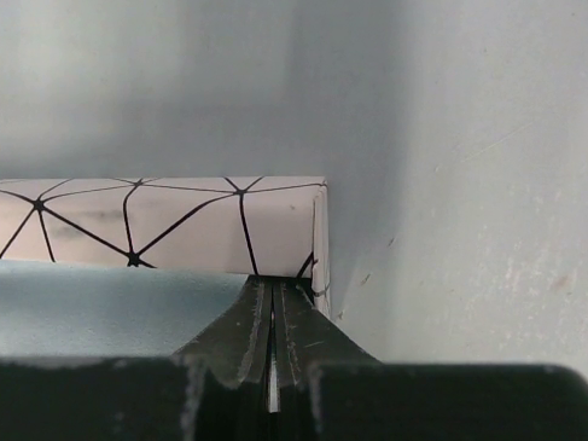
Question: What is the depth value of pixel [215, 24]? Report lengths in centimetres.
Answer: Around 14.0 cm.

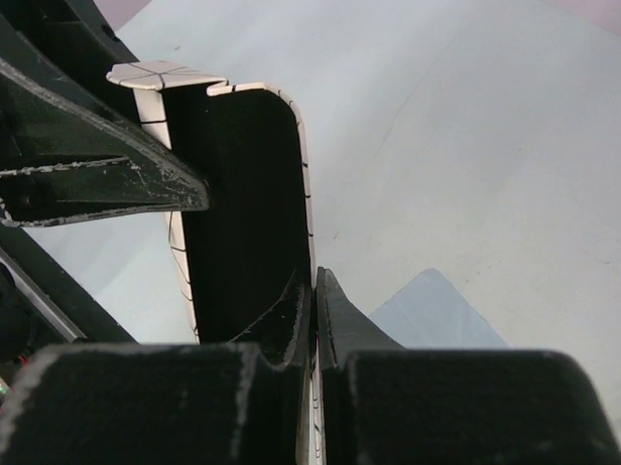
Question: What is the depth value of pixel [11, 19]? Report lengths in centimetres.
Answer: Around 16.5 cm.

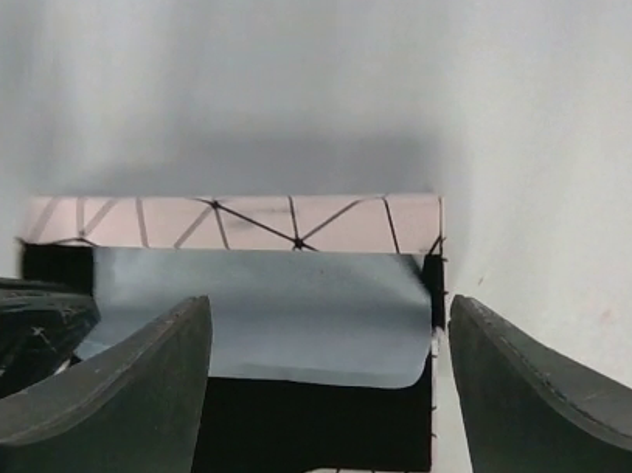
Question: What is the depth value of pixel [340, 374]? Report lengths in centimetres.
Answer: Around 23.6 cm.

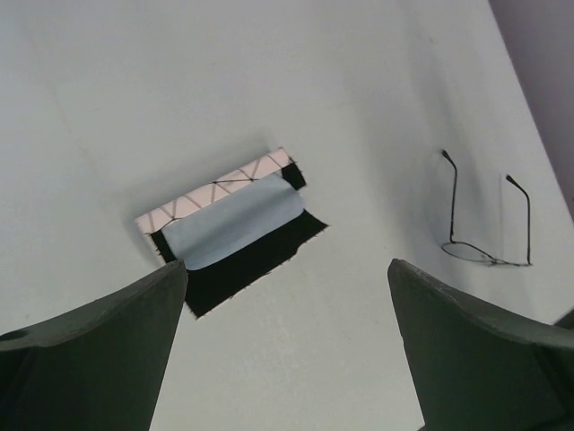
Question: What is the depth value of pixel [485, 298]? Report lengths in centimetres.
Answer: Around 48.0 cm.

